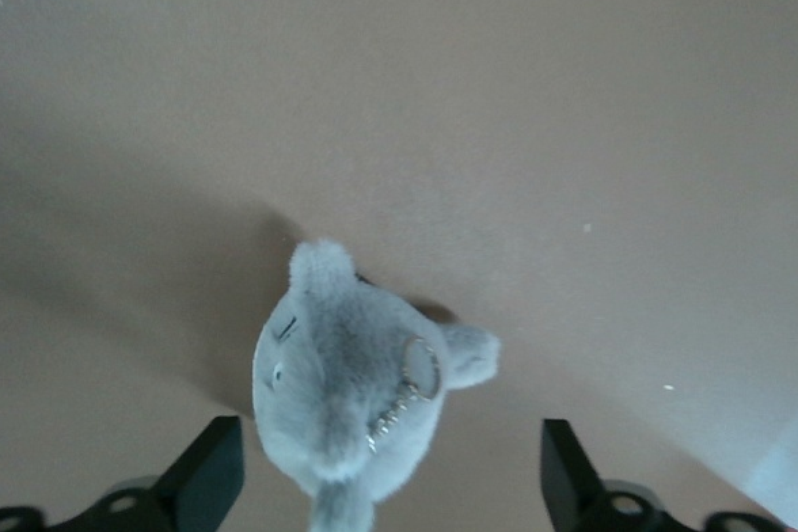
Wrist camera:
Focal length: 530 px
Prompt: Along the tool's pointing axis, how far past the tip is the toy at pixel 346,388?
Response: About 2.1 centimetres.

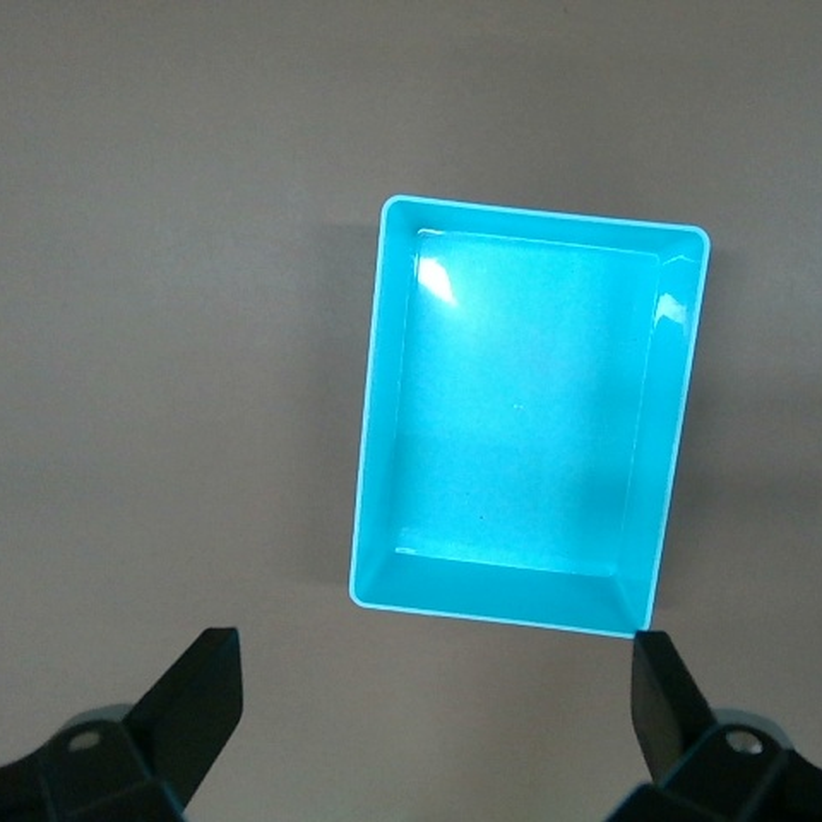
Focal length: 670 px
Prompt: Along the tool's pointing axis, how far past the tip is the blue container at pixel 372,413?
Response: About 36.7 centimetres.

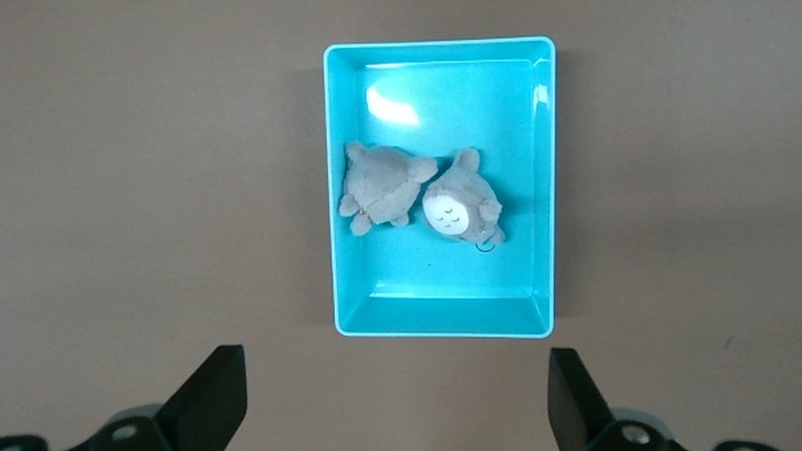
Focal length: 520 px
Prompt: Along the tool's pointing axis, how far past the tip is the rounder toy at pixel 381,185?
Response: About 42.5 centimetres.

